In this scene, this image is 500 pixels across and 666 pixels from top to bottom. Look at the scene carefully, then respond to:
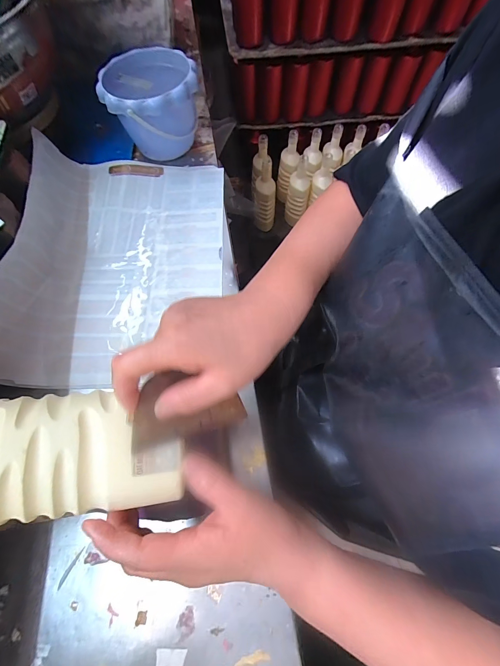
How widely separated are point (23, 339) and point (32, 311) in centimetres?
4.1

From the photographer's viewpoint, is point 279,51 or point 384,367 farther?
point 279,51

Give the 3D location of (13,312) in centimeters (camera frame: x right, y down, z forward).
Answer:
(-30.6, -2.6, 38.2)

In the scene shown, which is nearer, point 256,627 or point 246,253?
point 256,627

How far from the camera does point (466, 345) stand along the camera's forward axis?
0.168 m

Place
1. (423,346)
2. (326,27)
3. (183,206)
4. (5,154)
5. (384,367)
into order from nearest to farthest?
(423,346)
(384,367)
(5,154)
(183,206)
(326,27)

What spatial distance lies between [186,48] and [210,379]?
2.979 feet

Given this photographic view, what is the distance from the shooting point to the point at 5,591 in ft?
0.985

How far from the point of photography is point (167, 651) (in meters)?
0.275

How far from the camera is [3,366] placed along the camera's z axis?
36.3cm

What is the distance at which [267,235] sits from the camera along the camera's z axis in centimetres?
113.9

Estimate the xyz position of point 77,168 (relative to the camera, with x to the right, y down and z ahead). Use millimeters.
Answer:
(-296, -282, 507)

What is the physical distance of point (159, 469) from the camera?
0.729ft

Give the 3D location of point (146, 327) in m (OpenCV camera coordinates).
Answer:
(-0.142, -0.008, 0.407)

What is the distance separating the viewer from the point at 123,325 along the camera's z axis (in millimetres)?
408

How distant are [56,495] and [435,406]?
0.263 metres

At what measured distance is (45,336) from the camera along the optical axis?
1.297 ft

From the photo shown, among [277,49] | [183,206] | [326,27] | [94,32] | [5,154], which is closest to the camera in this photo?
[5,154]

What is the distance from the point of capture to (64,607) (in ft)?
0.958

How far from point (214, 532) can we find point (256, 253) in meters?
1.029

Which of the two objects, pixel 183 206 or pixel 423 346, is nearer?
pixel 423 346

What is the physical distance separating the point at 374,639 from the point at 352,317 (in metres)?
0.224

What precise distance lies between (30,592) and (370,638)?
1.067 ft
